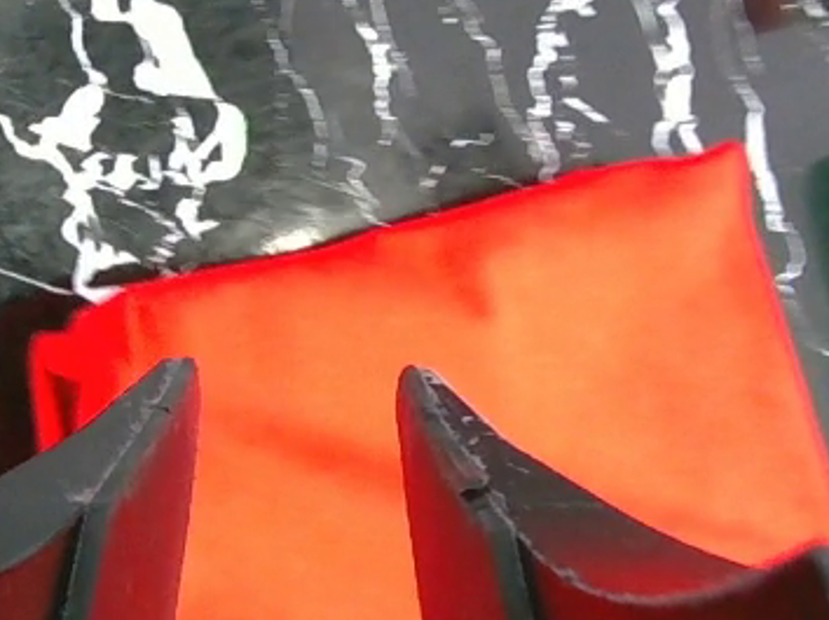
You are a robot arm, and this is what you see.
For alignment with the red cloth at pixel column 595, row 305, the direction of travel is right.
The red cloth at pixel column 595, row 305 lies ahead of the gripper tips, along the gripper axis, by 8.6 cm.
